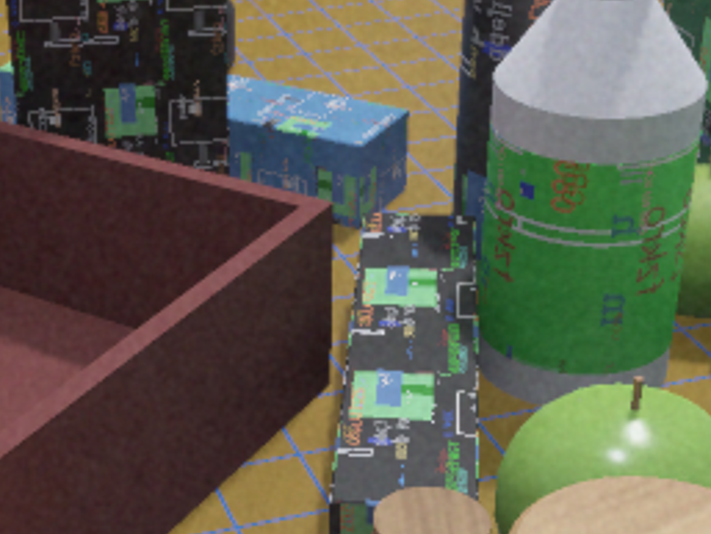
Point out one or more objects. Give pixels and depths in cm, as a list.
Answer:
- bottle [590,178]: 54.9 cm

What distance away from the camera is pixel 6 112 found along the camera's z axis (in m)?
0.79

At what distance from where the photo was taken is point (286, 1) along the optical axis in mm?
984

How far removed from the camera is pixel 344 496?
479 millimetres

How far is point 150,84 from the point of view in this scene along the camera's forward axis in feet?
2.13

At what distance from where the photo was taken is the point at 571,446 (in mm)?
462

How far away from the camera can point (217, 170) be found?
67.5 cm

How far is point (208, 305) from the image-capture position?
0.51 metres
